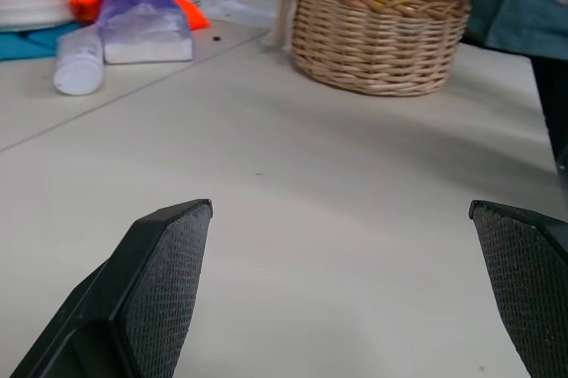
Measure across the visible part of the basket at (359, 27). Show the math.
Actual span ≈ 18.3 cm
Edges: (294, 24), (464, 33)
Span in pixels = √((464 − 294)² + (33 − 24)²) = 170 px
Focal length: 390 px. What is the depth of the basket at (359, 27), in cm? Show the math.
Distance from the camera = focal length × actual span / span in pixels = 390 × 18.3 / 170 = 42.0 cm
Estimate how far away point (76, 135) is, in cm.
28.7
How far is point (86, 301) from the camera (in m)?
0.060
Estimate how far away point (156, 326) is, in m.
0.069
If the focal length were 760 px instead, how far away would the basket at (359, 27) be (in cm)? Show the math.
Distance from the camera = focal length × actual span / span in pixels = 760 × 18.3 / 170 = 81.8 cm
